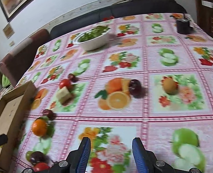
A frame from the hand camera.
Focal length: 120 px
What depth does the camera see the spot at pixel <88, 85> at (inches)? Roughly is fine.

11 in

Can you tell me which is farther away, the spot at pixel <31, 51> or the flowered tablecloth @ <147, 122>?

the spot at pixel <31, 51>

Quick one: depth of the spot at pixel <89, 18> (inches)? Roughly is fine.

56 in

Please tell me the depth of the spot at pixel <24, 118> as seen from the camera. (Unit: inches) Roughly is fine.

11 in

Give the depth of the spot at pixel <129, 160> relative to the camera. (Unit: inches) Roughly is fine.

5 in

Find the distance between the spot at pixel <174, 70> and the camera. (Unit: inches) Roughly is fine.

9 in

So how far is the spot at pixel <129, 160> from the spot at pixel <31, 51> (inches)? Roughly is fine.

71 in

